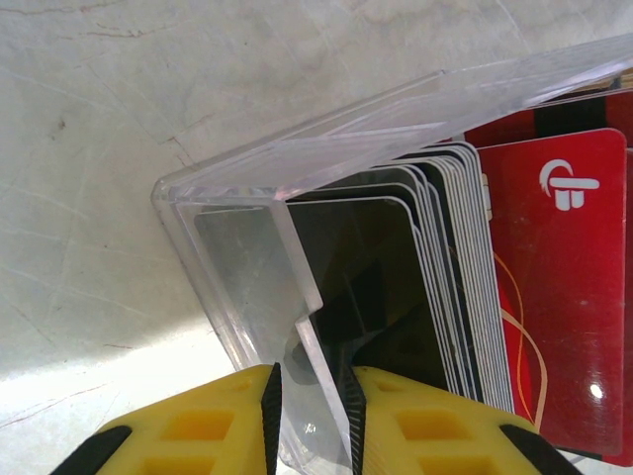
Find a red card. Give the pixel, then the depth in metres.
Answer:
[565, 297], 0.081 metres

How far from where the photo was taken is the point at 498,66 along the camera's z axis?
0.425ft

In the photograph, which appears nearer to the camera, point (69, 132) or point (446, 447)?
point (446, 447)

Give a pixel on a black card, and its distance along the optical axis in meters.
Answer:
[366,267], 0.069 meters

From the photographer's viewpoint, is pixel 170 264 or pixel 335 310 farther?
pixel 170 264

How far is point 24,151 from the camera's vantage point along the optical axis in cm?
8.4

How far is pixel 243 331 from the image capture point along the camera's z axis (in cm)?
11.3

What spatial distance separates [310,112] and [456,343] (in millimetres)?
71

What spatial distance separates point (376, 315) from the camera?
73 millimetres

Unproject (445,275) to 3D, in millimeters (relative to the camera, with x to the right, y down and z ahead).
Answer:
(23, 6, 67)

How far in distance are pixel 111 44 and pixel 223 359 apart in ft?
0.285

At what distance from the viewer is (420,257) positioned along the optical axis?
6.4 cm

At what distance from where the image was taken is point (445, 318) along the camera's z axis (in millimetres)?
69

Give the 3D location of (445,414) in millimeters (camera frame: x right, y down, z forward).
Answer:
(24, 31, 67)

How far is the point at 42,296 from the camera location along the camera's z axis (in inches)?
3.62

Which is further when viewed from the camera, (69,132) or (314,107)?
(314,107)

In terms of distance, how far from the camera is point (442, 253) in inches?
2.58

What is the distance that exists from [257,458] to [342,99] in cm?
9.1

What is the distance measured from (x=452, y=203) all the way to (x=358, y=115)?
0.194 feet
